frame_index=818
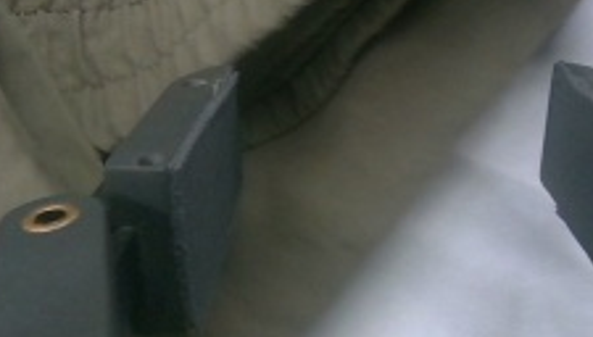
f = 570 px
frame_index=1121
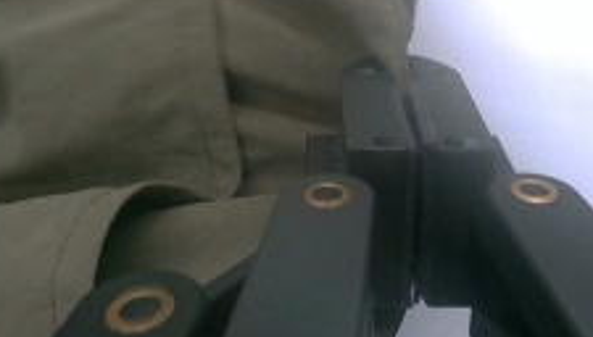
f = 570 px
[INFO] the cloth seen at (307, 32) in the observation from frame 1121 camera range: 6.4 inches
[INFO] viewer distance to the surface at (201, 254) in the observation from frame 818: 3.4 inches
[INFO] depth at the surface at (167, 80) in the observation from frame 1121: 6.5 inches
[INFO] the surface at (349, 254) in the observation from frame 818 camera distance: 6.1 inches
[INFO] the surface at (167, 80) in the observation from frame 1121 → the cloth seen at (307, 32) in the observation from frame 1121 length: 1.7 inches
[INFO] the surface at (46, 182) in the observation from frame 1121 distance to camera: 6.8 inches
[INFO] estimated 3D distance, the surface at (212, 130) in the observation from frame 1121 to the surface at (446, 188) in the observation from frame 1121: 3.8 inches
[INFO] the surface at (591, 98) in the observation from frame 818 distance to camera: 3.3 inches
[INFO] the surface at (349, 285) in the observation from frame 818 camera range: 6.0 inches
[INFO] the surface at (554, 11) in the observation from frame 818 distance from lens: 6.1 inches
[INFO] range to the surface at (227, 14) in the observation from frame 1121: 6.6 inches
